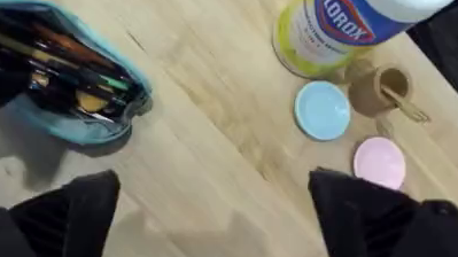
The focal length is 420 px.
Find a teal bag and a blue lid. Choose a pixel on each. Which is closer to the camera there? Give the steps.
Teal bag: pixel (80, 130), depth ~ 42.4 cm
Blue lid: pixel (323, 110), depth ~ 55.6 cm
Compare the depths: 42.4 < 55.6
Answer: teal bag
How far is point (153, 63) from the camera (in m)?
0.518
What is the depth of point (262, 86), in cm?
55.0
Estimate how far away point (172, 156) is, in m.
0.509
